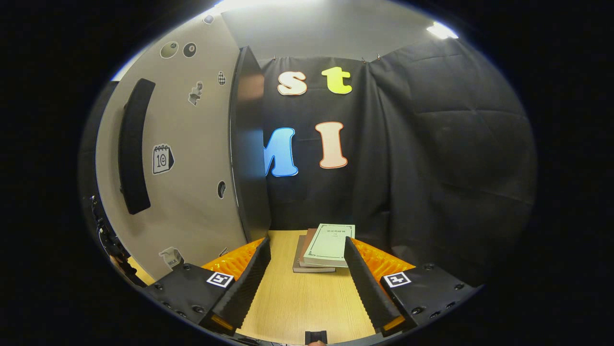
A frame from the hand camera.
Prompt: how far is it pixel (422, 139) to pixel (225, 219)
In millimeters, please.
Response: 814

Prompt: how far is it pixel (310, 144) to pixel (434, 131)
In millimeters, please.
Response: 637

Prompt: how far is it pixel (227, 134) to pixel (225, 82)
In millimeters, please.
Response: 163

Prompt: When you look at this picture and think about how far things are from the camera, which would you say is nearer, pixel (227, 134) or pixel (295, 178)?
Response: pixel (227, 134)

